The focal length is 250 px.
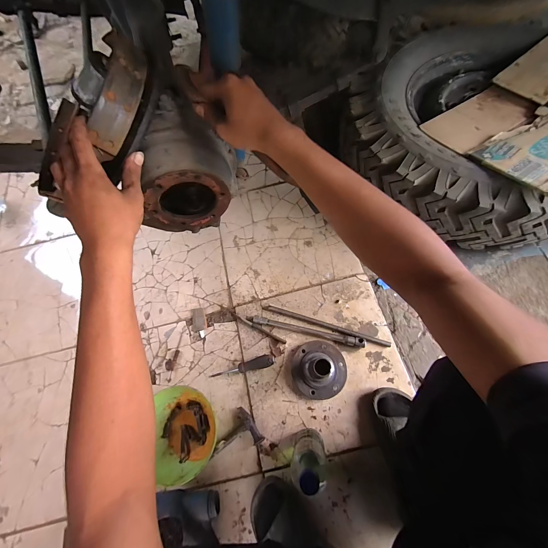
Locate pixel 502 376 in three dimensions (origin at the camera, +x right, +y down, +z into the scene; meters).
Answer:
(0.171, 0.077, 0.190)

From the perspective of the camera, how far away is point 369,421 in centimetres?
57.6

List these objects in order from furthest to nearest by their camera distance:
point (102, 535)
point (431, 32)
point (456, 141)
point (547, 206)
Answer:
1. point (431, 32)
2. point (456, 141)
3. point (547, 206)
4. point (102, 535)

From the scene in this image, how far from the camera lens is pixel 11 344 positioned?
721 millimetres

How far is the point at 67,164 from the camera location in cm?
27.6

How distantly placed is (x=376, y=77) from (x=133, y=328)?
0.88 meters

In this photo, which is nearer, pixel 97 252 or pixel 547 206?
pixel 97 252

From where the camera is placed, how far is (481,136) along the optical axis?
0.62m

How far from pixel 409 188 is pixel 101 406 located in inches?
27.89

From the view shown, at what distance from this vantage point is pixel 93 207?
0.872 ft

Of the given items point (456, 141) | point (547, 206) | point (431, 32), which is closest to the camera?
point (547, 206)

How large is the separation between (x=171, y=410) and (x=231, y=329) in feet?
0.79

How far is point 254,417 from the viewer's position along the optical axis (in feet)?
2.02

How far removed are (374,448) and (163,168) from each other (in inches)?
26.79

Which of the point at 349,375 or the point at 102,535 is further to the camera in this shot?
the point at 349,375

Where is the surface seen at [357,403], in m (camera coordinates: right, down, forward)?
(0.195, 0.305, 0.600)

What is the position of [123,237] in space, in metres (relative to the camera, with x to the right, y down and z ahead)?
(-0.164, -0.039, 0.275)

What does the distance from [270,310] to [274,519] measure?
1.412ft

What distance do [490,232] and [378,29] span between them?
1.613ft

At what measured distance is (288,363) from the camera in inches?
25.41

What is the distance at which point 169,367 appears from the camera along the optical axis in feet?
2.23

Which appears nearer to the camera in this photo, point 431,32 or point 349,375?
point 349,375

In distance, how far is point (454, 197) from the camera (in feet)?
1.89
